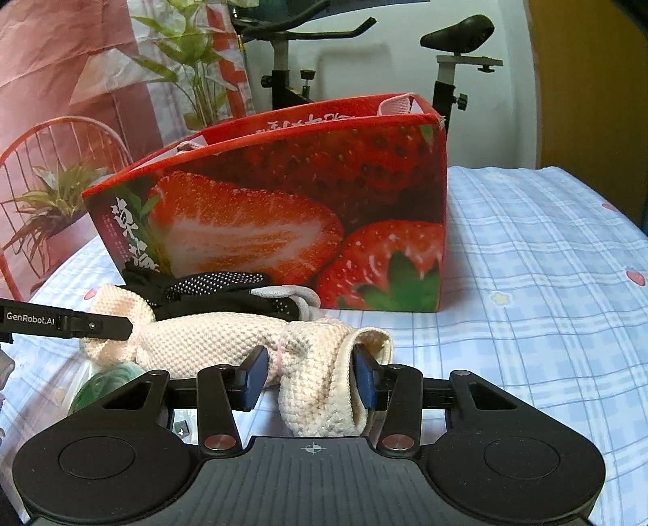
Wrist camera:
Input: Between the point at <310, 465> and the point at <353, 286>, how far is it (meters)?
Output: About 0.154m.
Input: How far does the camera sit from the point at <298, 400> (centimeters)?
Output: Roughly 12.0cm.
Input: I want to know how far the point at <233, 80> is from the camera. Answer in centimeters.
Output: That's 81.6cm.
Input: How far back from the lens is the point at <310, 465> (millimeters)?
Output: About 51mm from the camera.
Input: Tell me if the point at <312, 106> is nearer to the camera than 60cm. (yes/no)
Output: Yes
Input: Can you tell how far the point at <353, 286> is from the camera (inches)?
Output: Around 7.8in.
